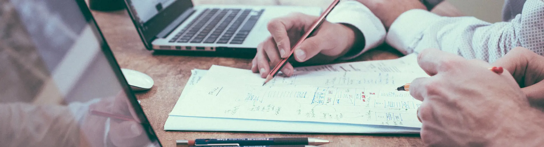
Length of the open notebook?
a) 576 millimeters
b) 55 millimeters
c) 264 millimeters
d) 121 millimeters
c
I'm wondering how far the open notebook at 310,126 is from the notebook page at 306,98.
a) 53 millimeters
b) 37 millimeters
a
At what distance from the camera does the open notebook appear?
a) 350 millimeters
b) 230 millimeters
a
